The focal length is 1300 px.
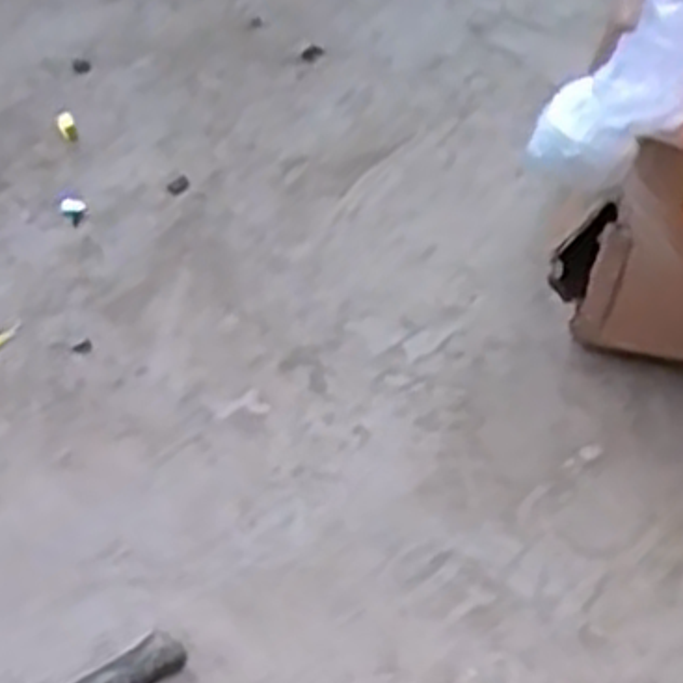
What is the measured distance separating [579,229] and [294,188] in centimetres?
26.5

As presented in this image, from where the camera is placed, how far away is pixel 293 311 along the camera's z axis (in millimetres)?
1031

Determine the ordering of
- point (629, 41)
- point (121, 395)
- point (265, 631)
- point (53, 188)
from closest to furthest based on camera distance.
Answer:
1. point (629, 41)
2. point (265, 631)
3. point (121, 395)
4. point (53, 188)

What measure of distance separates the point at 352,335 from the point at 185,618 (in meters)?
0.271

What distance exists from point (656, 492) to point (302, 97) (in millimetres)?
488

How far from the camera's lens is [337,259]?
106.2 cm

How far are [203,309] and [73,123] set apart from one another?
24.3cm

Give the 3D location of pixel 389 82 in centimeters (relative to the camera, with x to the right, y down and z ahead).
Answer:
(4.3, -23.1, 119.1)

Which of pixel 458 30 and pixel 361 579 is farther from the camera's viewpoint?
pixel 458 30

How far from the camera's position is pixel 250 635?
84.6 cm

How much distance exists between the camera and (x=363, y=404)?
0.970 metres

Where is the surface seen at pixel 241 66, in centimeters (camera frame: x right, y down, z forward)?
(-9.1, -24.8, 120.3)

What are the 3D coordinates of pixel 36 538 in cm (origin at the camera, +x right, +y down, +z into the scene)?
(-21.0, 13.5, 88.9)

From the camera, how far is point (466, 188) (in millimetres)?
1114

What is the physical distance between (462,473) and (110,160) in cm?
43.4

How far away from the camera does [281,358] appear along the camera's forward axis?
998mm

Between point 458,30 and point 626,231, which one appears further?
point 458,30

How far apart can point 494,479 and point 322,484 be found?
122 mm

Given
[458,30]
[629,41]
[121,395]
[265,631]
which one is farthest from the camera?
[458,30]

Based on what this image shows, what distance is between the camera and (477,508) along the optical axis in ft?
2.988

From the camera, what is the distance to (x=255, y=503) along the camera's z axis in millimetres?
913

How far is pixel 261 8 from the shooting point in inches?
48.97

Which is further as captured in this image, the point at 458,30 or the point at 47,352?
the point at 458,30
